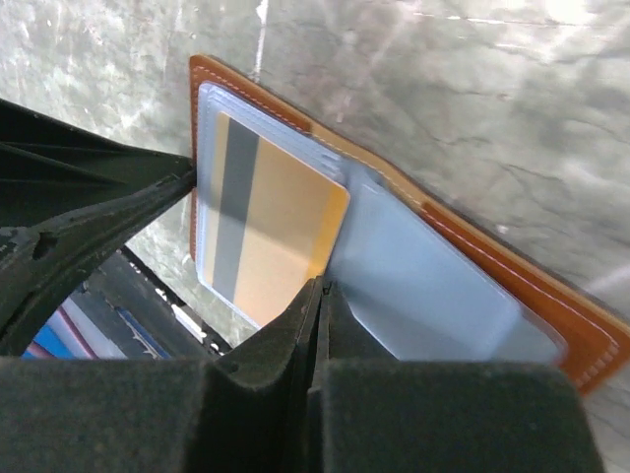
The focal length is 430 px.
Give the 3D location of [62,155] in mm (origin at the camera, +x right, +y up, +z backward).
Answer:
(-91, 29, -158)

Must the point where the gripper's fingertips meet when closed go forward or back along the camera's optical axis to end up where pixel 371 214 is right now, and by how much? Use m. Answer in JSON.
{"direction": "back", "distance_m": 0.022}

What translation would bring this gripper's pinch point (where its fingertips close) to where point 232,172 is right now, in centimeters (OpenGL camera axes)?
(-3.3, 4.1, -0.9)

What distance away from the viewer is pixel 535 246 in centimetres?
10.4

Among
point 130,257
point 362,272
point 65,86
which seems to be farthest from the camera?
point 130,257

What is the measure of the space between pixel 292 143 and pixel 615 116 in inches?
3.40

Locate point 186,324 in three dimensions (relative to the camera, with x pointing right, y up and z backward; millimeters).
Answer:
(-77, -53, -262)

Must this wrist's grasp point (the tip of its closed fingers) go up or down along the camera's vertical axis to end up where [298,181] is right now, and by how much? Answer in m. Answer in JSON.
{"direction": "up", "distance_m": 0.036}

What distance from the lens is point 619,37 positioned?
77mm

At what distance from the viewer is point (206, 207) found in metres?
0.18

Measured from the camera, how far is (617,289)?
94 mm

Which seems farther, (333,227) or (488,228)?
(333,227)

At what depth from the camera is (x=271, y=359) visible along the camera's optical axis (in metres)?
0.08

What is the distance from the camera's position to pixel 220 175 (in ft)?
0.54

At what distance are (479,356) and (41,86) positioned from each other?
285 millimetres

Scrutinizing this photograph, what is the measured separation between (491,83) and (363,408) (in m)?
0.09

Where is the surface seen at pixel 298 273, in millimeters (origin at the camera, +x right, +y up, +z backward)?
(-6, -14, -158)

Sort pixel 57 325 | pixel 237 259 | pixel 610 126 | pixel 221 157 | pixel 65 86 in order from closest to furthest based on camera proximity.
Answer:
pixel 610 126
pixel 221 157
pixel 237 259
pixel 65 86
pixel 57 325

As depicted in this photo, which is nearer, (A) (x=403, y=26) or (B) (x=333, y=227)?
(A) (x=403, y=26)

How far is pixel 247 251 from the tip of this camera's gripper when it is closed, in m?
0.04

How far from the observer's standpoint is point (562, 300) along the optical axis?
0.10 meters

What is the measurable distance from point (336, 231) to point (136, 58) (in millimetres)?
121

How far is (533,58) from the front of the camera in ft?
0.29

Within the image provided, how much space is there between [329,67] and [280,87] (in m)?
0.02

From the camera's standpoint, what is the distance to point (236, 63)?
0.15m

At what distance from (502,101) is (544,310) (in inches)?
2.12

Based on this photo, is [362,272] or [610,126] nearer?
[610,126]
